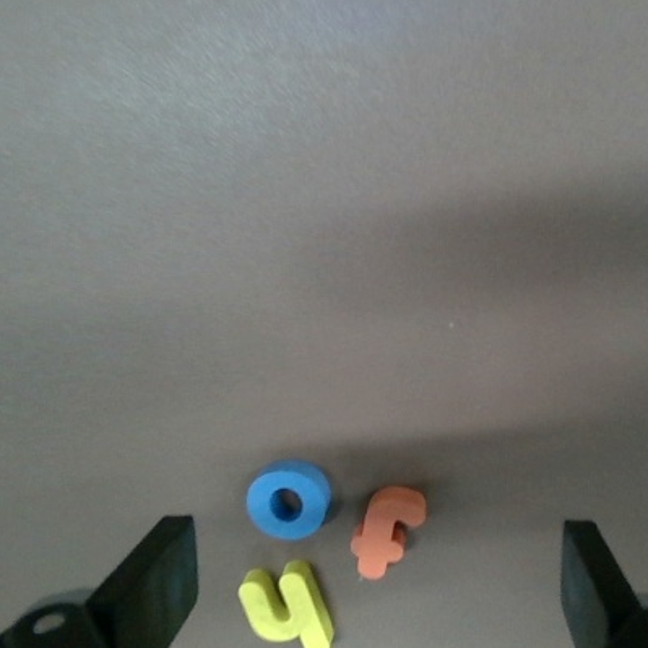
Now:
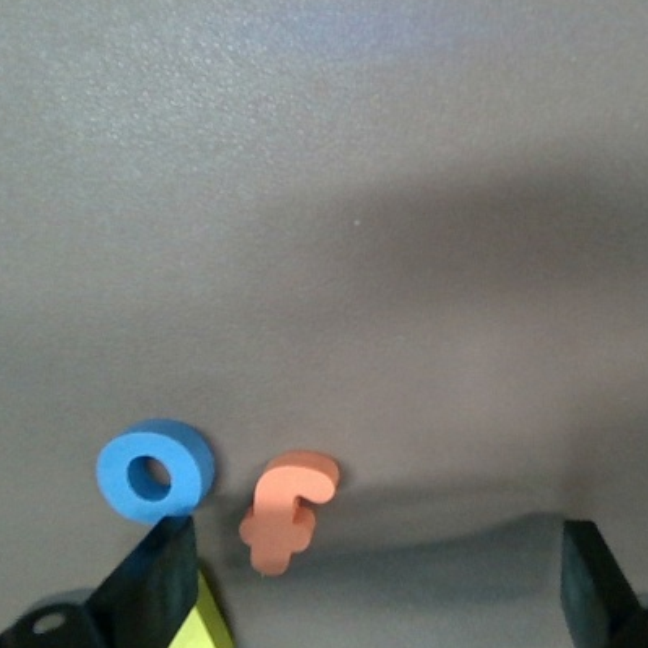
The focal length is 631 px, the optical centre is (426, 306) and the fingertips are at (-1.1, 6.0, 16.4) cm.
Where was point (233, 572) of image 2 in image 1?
[338, 574]
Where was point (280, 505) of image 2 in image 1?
[382, 527]
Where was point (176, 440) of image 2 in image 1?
[304, 475]
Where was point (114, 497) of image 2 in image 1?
[260, 521]
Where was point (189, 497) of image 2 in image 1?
[316, 518]
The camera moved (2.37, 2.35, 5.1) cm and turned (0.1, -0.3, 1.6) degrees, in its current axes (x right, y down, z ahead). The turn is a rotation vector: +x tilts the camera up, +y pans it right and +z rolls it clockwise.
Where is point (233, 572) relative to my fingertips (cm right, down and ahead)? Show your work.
In image 1: (338, 574)
Lens distortion: small
Corrected for the turn = (338, 574) rotated by (-0.1, 0.3, -1.6) degrees = (349, 577)
Parallax in x = 349 - 233 = 116 px
Pixels from centre = 349 - 426 = -77 px
Depth = (focal length × move right - pixels from centre × move ahead) / parallax = (631 × 2.37 - (-77) × 5.1) / 116 = (1495.47 - (-392.7)) / 116 = 1888.17 / 116 = 16.3 cm
Right of the camera = (x - centre x) × depth / focal length = (233 - 426) × 16.3 / 631 = -5.0 cm
Down from the camera = (y - centre y) × depth / focal length = (572 - 306) × 16.3 / 631 = 6.9 cm
Offset = (right, down, depth) - fingertips = (-5.0, 6.9, 16.3) - (-1.1, 6.0, 16.4) = (-3.9, 0.9, -0.1) cm
Between the fingers? maybe
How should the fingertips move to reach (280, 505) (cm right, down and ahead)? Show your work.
In image 1: (382, 527)
Lens distortion: small
Corrected for the turn = (382, 527) rotated by (-0.1, 0.3, -1.6) degrees = (391, 529)
Parallax in x = 391 - 280 = 111 px
Pixels from centre = 391 - 426 = -35 px
Depth = (focal length × move right - pixels from centre × move ahead) / parallax = (631 × 2.37 - (-35) × 5.1) / 111 = (1495.47 - (-178.5)) / 111 = 1673.97 / 111 = 15.1 cm
Right of the camera = (x - centre x) × depth / focal length = (280 - 426) × 15.1 / 631 = -3.5 cm
Down from the camera = (y - centre y) × depth / focal length = (505 - 306) × 15.1 / 631 = 4.8 cm
Offset = (right, down, depth) - fingertips = (-3.5, 4.8, 15.1) - (-1.1, 6.0, 16.4) = (-2.4, -1.2, -1.3) cm
Between the fingers? maybe
